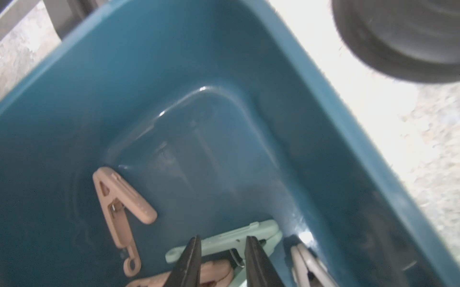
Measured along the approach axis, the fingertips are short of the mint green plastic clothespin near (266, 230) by 7 mm.
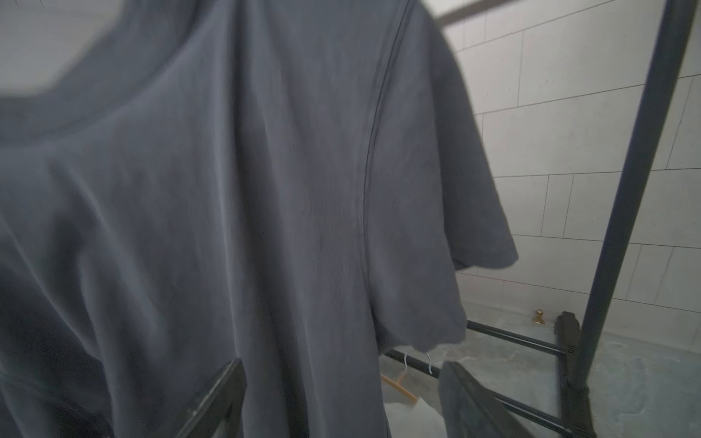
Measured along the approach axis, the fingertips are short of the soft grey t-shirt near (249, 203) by 83 mm.
